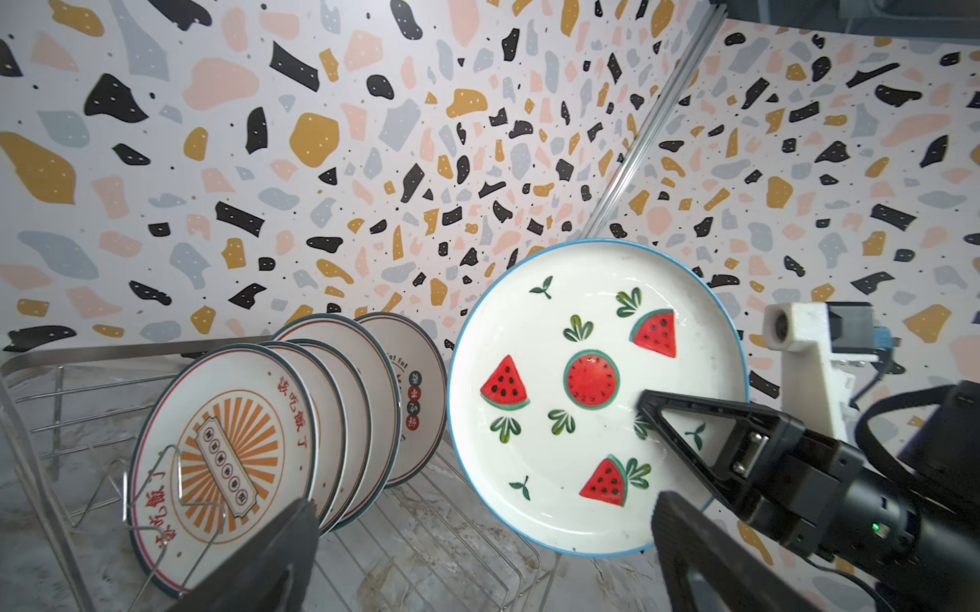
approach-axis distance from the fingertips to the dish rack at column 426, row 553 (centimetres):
19
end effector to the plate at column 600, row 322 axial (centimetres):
16
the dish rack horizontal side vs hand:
left
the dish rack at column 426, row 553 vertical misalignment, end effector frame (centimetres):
33 down
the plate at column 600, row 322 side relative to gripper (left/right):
right
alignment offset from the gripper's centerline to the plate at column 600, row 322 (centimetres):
9 right and 2 down
